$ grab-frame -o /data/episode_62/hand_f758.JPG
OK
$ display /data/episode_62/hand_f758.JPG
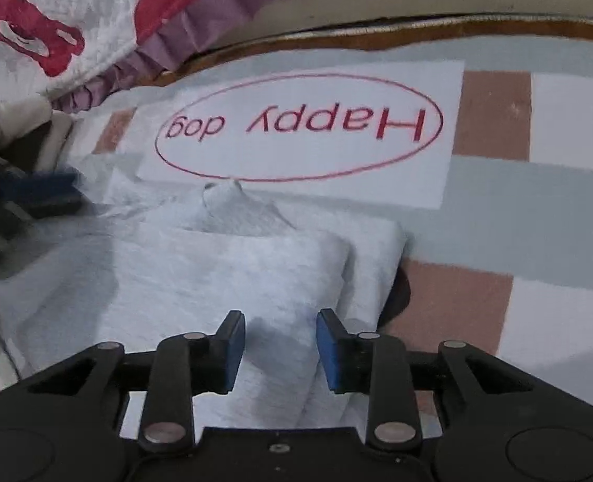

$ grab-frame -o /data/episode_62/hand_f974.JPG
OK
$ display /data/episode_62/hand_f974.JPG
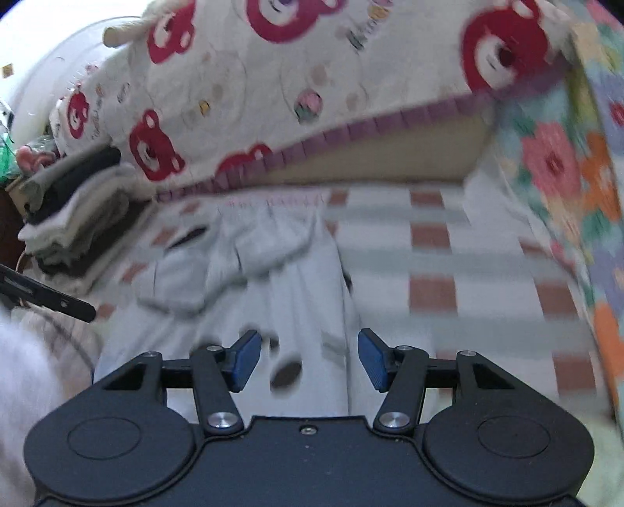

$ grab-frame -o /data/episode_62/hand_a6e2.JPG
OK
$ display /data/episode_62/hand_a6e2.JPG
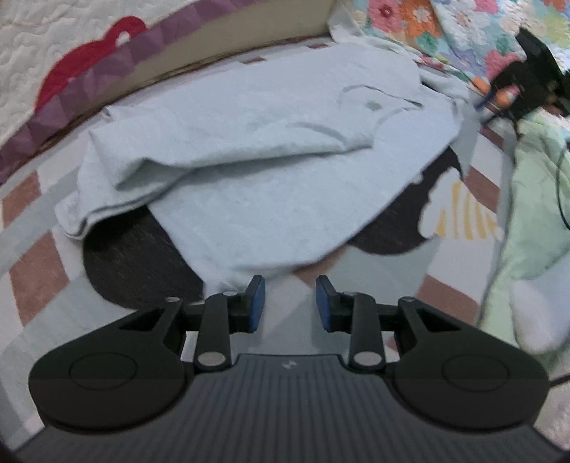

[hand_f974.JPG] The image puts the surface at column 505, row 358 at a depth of 10.2 inches.
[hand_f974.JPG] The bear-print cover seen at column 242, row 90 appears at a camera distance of 23.5 inches.
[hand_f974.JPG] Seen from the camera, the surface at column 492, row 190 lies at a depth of 18.7 inches.
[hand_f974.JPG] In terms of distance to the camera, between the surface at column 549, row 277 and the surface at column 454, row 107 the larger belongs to the surface at column 454, row 107.
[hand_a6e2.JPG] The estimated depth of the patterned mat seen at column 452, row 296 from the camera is 6.7 inches.
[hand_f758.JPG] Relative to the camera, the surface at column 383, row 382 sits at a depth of 2.9 inches.
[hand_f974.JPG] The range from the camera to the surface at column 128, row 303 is 19.0 inches.
